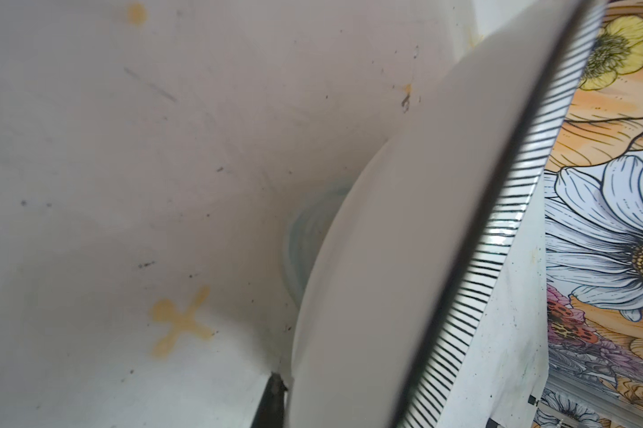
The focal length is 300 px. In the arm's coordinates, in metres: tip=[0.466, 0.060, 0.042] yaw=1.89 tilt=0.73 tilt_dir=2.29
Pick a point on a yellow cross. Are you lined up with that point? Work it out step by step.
Yellow cross: at (165, 313)
Where the gripper would land if lowered straight down: (247, 349)
Offset right in the image ≈ -0.029 m
Offset up in the image ≈ 0.024 m
Image right, in the arm's axes = (cos(yaw), sin(yaw)) = (cos(1.89), sin(1.89)) = (-0.314, 0.949)
Image up, in the arm's axes = (-sin(yaw), cos(yaw)) = (-0.949, -0.314)
Move = offset right · image right + offset up · image up = -0.029 · (-0.314, 0.949) + 0.024 · (-0.949, -0.314) = (-0.014, -0.035) m
Target = tip + move = (0.466, 0.060) + (-0.014, -0.035) = (0.452, 0.025) m
Distance to move = √((-0.014)² + (-0.035)²) = 0.038 m
Lined up (within 0.02 m)? 0.038 ≥ 0.02, so no
